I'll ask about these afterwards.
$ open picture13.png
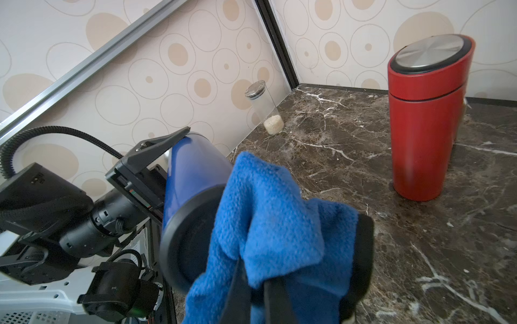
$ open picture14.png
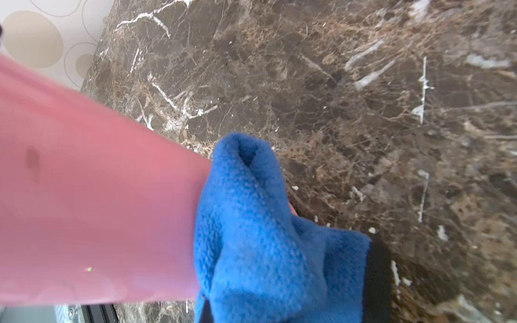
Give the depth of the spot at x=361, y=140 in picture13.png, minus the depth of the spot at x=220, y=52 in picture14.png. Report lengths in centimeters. 16.8 cm.
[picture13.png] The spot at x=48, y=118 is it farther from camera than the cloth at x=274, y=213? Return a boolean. True
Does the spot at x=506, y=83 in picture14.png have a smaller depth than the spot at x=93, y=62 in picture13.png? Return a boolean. True
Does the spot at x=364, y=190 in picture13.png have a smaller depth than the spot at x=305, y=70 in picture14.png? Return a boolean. False
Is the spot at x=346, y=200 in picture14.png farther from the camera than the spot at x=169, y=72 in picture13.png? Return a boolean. False
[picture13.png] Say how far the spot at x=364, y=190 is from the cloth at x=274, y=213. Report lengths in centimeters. Around 34.4 cm.
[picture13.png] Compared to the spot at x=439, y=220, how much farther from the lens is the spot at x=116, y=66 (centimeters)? Around 22.3 cm.
